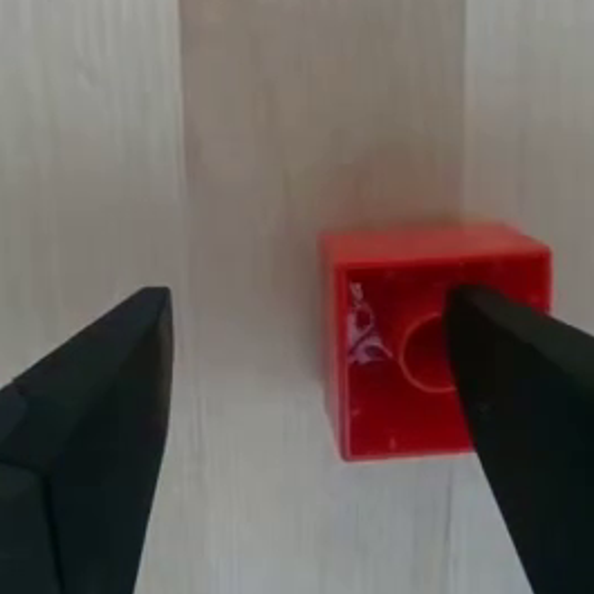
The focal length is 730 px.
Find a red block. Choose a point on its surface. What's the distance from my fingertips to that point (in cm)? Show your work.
Where the fingertips would meet: pixel (310, 328), depth ~ 10.9 cm
Red block: pixel (438, 339), depth ~ 11.6 cm
Forward = object depth - fingertip depth = 11.6 - 10.9 = 0.7 cm
Right of the fingertips ~ 2.1 cm
Down from the fingertips ~ 0.3 cm
Total distance = sqrt(forward**2 + right**2 + down**2) = sqrt(0.7**2 + 2.1**2 + 0.3**2) = 2.2 cm
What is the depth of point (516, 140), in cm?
12.4
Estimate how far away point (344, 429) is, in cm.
11.6
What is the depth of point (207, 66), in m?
0.121
